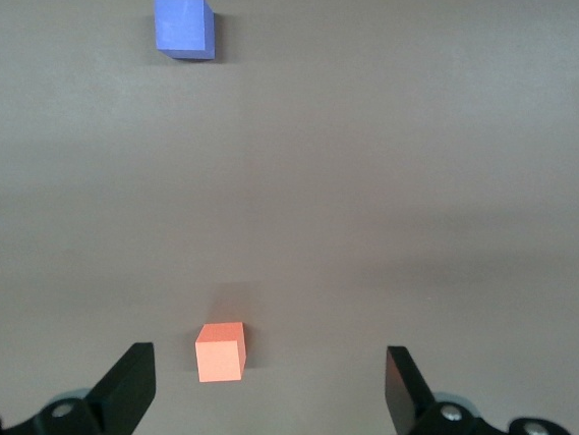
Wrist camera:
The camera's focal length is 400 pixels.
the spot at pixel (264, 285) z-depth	23.9 inches
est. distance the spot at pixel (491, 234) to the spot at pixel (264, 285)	14.0 inches
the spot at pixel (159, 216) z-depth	23.0 inches
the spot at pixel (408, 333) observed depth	24.4 inches
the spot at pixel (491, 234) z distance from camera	23.1 inches
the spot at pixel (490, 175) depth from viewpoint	22.4 inches
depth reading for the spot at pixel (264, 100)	21.6 inches
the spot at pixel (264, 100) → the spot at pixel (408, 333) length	16.5 inches
